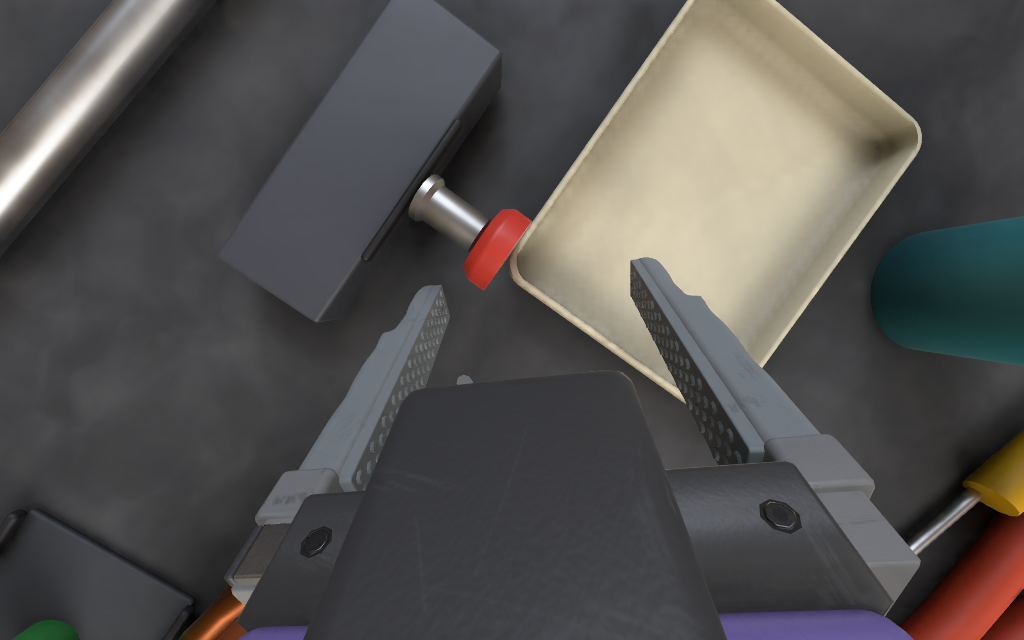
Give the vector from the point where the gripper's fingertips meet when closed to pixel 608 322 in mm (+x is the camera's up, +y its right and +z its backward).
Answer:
(-15, 39, -27)

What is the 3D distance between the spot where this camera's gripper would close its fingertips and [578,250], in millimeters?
39

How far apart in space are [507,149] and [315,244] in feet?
0.330

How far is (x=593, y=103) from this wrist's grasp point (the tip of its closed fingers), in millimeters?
102

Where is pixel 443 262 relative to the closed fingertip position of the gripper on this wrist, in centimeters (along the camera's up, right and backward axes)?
(1.5, -4.5, -2.4)

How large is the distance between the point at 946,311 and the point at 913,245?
4.1 cm

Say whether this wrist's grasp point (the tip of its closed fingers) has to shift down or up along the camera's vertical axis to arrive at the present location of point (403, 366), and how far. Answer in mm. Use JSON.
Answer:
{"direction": "down", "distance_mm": 28}

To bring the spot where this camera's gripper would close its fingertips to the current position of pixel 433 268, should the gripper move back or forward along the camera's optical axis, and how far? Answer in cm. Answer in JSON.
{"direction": "forward", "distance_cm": 2.4}

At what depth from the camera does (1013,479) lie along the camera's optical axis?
0.199 metres

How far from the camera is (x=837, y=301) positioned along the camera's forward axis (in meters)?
0.205

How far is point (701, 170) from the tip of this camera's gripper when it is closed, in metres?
0.108

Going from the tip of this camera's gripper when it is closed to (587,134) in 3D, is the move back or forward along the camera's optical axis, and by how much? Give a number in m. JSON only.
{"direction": "forward", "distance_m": 0.023}

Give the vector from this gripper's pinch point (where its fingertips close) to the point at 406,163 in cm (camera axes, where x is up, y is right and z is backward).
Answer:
(5.2, -5.5, 0.8)

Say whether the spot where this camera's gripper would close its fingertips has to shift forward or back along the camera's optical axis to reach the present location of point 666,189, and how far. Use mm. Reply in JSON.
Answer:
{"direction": "forward", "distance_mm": 24}

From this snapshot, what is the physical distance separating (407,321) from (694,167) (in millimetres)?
160

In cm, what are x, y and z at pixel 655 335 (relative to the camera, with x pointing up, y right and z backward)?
(-0.5, 5.0, -13.2)

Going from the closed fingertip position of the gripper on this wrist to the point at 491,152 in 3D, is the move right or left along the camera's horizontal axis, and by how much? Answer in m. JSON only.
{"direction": "left", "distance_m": 0.021}

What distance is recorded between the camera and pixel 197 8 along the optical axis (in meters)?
0.167

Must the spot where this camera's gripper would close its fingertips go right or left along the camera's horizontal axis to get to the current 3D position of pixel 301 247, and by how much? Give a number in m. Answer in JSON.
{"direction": "left", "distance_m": 0.099}

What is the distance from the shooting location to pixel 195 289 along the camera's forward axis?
0.185m
